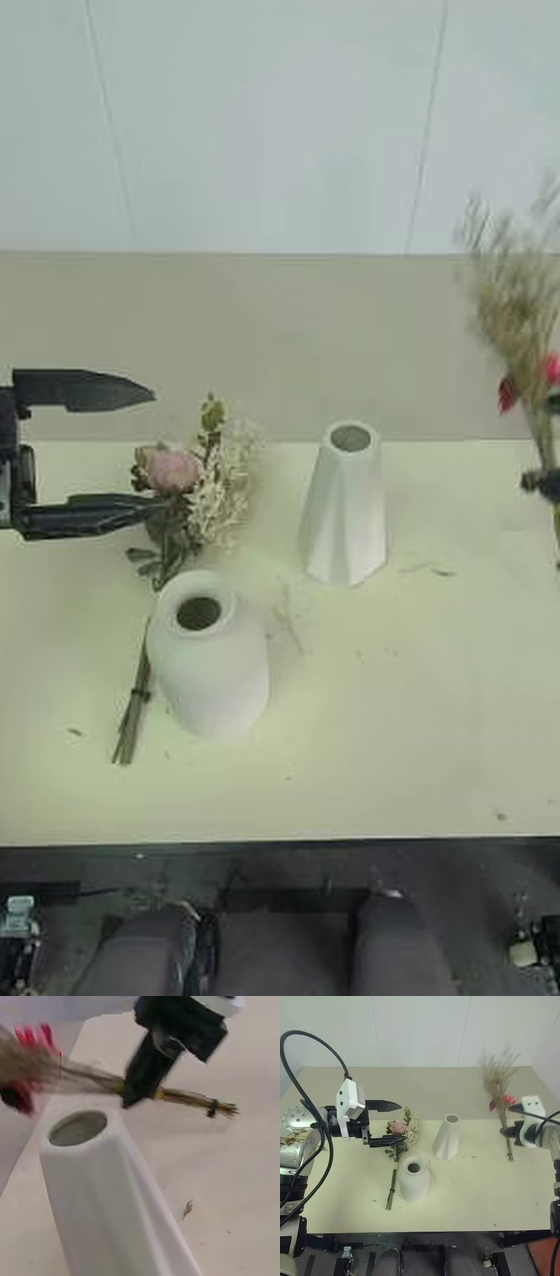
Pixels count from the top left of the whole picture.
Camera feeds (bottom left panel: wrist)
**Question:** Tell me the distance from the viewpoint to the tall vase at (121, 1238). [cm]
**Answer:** Its depth is about 25.3 cm.

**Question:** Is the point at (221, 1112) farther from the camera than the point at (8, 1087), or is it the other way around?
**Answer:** the point at (221, 1112)

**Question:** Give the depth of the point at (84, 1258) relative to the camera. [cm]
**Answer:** The depth is 26.1 cm.

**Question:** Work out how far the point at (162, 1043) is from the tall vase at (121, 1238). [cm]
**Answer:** Straight line: 19.3 cm.

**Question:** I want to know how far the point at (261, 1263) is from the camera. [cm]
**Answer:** Roughly 33.7 cm.

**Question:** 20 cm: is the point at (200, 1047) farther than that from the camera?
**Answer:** Yep.

